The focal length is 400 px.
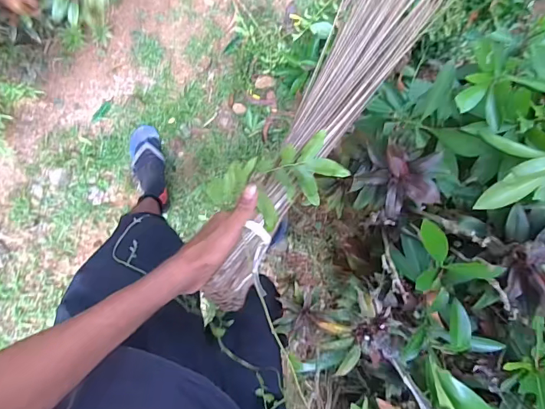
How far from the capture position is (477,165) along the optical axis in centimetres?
69.7

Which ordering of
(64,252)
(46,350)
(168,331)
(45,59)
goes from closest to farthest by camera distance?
(46,350) < (168,331) < (45,59) < (64,252)

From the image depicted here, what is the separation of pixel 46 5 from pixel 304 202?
0.873m

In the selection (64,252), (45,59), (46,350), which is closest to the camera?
(46,350)

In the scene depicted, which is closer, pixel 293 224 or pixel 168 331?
pixel 168 331

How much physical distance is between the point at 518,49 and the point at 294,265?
870 mm

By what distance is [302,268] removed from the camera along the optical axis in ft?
4.335

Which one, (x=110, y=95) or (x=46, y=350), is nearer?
(x=46, y=350)

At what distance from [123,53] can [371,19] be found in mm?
771

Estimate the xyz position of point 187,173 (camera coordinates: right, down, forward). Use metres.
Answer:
(-0.276, -0.103, 1.299)

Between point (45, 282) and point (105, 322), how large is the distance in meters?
1.121

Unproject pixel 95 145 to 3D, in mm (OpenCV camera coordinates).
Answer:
(-560, -187, 1245)

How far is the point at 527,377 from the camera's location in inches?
26.69

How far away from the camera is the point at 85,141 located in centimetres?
124.1

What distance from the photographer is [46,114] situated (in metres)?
1.215

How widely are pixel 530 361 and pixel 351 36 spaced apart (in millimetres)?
958

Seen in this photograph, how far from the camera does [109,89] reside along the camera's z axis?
4.012ft

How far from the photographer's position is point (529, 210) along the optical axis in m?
0.651

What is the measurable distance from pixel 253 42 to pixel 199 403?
101.2 cm

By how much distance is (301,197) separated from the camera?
1.316 metres

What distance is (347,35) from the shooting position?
4.039 ft

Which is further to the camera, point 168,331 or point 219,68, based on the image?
point 219,68

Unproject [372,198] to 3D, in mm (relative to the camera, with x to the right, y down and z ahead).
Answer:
(185, -12, 763)
